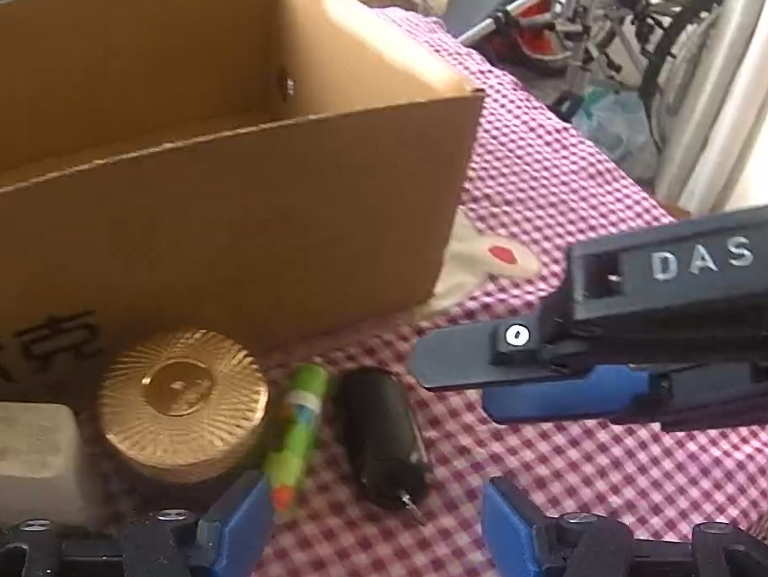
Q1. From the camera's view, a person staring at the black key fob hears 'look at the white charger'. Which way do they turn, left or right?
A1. Left

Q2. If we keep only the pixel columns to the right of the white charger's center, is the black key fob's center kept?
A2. Yes

